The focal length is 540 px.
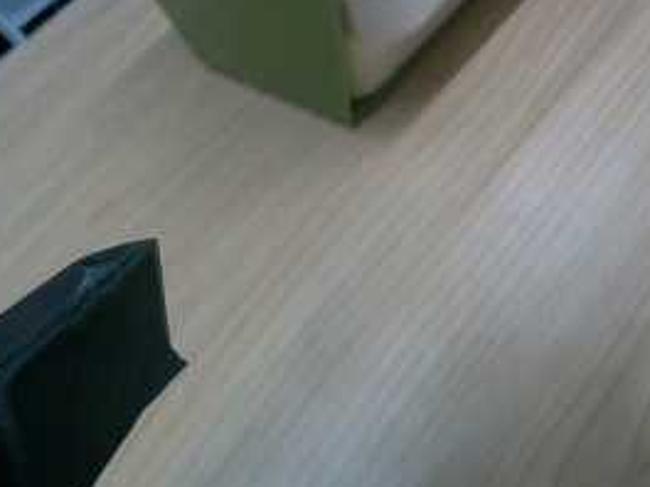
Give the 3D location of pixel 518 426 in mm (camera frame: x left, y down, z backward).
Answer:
(-48, 45, -127)

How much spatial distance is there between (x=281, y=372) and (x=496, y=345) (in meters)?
0.065

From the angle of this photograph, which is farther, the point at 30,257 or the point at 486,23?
the point at 30,257

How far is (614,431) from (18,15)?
1.862 metres

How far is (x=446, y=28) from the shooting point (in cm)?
22.4

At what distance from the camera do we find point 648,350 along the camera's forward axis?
4.87 inches

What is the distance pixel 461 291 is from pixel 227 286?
0.084 metres

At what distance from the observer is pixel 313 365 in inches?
6.35

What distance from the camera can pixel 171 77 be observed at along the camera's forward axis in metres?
0.297

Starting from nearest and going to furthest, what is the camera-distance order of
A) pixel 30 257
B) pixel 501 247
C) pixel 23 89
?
pixel 501 247 → pixel 30 257 → pixel 23 89

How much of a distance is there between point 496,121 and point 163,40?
0.736ft

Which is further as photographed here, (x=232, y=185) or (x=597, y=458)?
(x=232, y=185)

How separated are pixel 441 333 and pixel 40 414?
108mm

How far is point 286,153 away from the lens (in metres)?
0.221

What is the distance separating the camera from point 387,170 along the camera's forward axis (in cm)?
19.3

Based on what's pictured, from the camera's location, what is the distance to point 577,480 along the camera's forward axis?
0.380 ft

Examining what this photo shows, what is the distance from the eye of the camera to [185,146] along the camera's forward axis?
0.833 ft

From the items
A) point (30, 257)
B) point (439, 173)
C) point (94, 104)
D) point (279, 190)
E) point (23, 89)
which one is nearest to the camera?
point (439, 173)

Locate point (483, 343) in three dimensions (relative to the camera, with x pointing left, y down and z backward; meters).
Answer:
(-0.044, 0.027, -0.143)

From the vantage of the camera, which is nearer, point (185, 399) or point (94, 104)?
point (185, 399)

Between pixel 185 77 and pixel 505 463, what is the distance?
247 mm

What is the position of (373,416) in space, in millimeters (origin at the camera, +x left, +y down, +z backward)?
(-13, 47, -145)

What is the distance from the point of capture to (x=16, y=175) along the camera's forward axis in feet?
1.002
